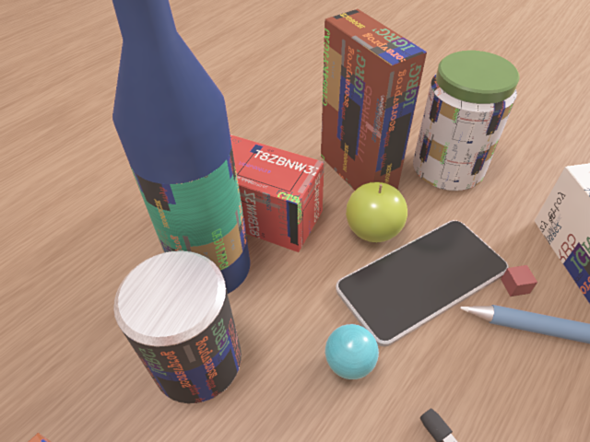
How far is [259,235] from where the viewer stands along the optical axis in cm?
47.0

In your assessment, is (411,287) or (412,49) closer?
(412,49)

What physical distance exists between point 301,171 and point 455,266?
0.17 m

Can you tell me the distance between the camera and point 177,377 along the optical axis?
321mm

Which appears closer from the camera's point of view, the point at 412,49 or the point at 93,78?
the point at 412,49

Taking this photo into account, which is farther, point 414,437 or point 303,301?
point 303,301

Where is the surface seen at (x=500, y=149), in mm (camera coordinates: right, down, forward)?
(251, -87, 560)

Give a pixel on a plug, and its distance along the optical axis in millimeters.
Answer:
[437, 426], 339 millimeters

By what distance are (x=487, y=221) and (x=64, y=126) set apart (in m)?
0.54

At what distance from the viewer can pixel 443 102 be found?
0.44m

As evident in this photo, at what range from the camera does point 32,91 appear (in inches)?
26.10

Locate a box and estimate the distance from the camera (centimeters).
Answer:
[368,98], 42.1 centimeters

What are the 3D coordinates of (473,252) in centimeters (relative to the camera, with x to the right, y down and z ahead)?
(17.4, 3.1, 44.8)

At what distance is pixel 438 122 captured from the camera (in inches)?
18.11

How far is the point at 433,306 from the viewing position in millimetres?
410

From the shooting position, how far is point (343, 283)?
428 millimetres

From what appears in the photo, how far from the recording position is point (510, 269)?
0.42 m

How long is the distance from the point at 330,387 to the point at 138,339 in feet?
0.54

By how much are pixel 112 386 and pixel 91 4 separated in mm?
753
